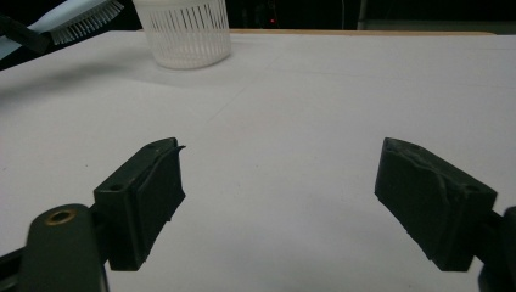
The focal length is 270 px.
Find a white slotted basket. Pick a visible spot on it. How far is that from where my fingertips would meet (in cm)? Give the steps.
Where the fingertips would meet: at (278, 161), depth ≈ 11.2 cm
White slotted basket: at (185, 26), depth ≈ 33.8 cm
Ahead = object depth − fingertip depth = 33.8 − 11.2 = 22.6 cm
Right of the fingertips ≈ -10.1 cm
Down from the fingertips ≈ -16.0 cm
Distance = √(ahead² + right² + down²) = √(22.6² + (-10.1)² + (-16.0)²) = 29.5 cm
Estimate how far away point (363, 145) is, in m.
0.21
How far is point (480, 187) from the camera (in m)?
0.07
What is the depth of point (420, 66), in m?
0.30
